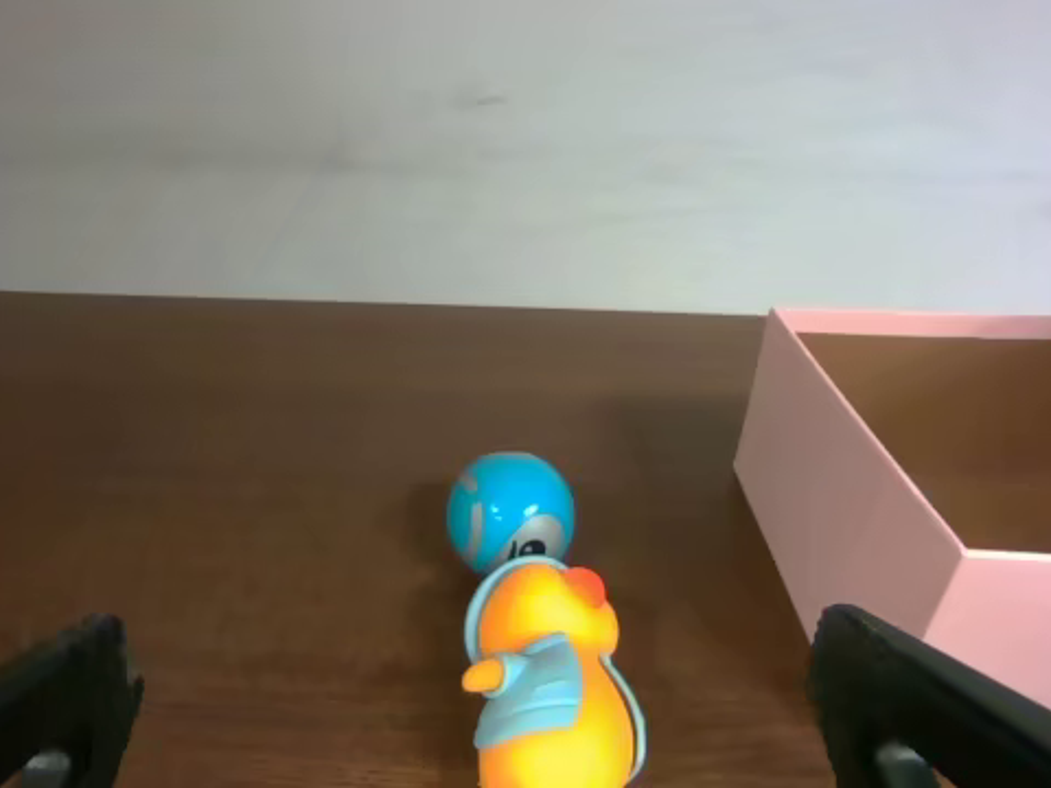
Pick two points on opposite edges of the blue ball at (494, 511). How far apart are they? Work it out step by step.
Actual span ≈ 5.8 cm
Opposite edges: (446, 520), (571, 498)
Apparent span = √((571 − 446)² + (520 − 498)²) = 127 px
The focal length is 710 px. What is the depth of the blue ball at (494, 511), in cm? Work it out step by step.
Distance = focal length × actual span ÷ apparent span = 710 × 5.8 ÷ 127 = 32.4 cm
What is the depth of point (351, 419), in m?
0.469
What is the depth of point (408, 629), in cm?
31.7
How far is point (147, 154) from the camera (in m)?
0.592
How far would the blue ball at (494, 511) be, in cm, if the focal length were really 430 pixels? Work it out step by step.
Distance = focal length × actual span ÷ apparent span = 430 × 5.8 ÷ 127 = 19.6 cm
